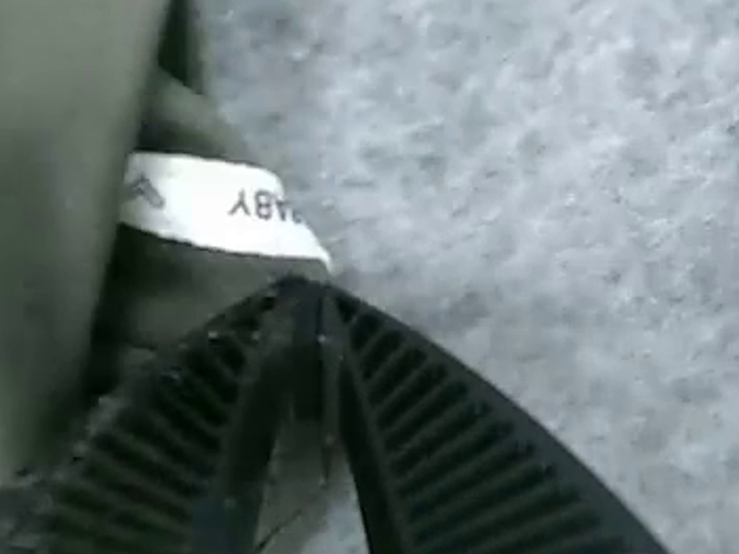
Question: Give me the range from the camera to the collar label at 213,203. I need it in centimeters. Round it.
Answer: 11 centimeters.

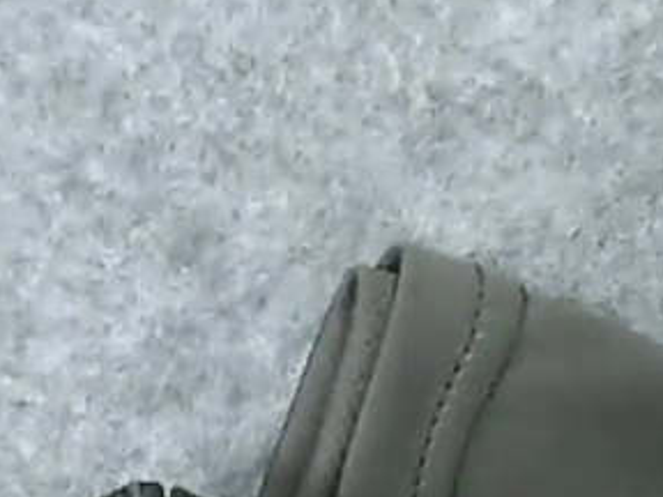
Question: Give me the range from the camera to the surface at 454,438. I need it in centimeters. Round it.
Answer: 14 centimeters.

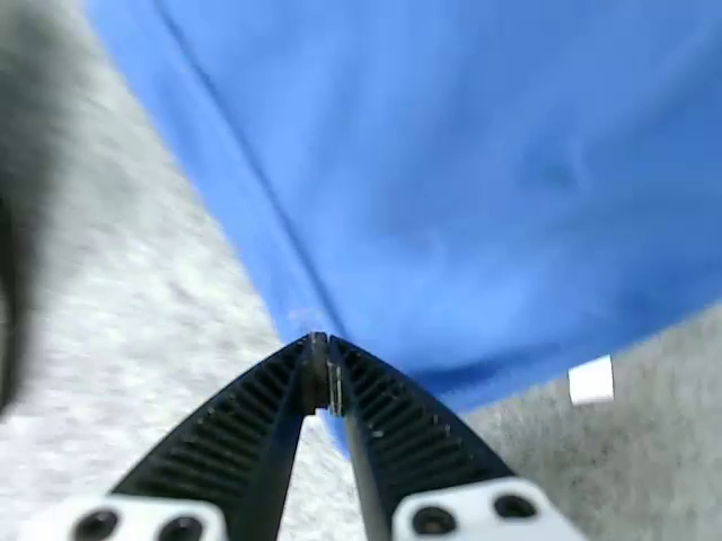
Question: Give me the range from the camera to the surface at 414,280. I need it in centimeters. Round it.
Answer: 17 centimeters.

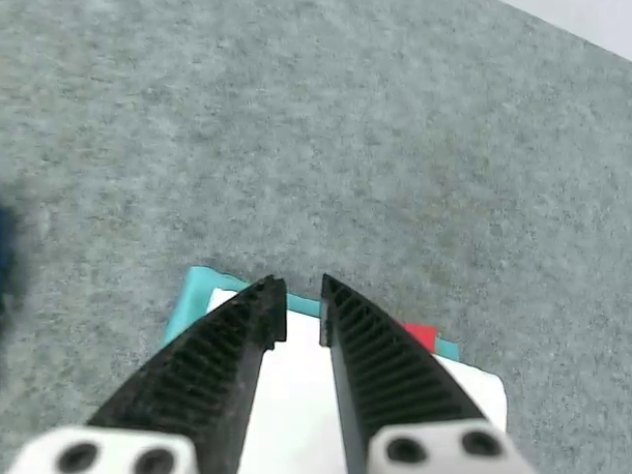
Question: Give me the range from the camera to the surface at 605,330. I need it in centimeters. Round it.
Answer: 35 centimeters.

